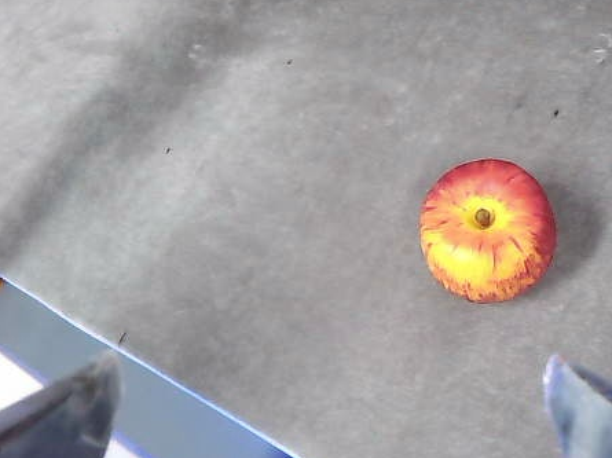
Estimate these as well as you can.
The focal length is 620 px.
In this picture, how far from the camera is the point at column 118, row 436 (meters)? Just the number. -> 0.42
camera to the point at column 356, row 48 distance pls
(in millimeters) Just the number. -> 476
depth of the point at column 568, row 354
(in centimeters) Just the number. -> 32
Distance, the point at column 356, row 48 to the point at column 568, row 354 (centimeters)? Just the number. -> 28
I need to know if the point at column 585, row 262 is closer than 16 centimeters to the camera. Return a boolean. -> false
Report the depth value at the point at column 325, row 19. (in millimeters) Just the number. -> 505
